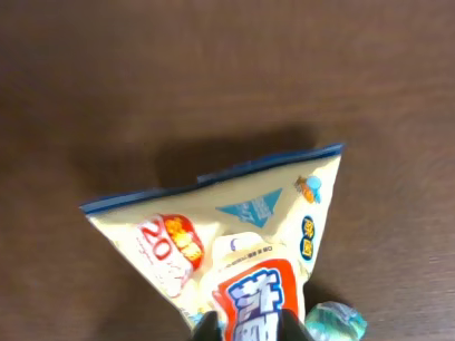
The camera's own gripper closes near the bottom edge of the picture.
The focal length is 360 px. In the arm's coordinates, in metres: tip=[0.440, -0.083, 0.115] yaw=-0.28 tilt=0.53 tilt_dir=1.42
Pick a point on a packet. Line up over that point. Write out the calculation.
Packet: pixel (254, 216)
Going straight down, the gripper lands at: (265, 272)
Error right in the picture ≈ -0.002 m
Error up in the picture ≈ 0.032 m
Picture right, in the arm's axes = (cos(yaw), sin(yaw)) = (cos(-0.28), sin(-0.28)) = (0.961, -0.276)
Picture up, in the arm's axes = (-sin(yaw), cos(yaw)) = (0.276, 0.961)
Move = error right * picture right + error up * picture up = -0.002 * (0.961, -0.276) + 0.032 * (0.276, 0.961) = (0.007, 0.031) m
New position = tip + move = (0.440, -0.083) + (0.007, 0.031) = (0.447, -0.052) m
Length of the move = sqrt(0.007^2 + 0.031^2) = 0.032 m
Already lined up (within 0.02 m)? 0.032 >= 0.02, so no
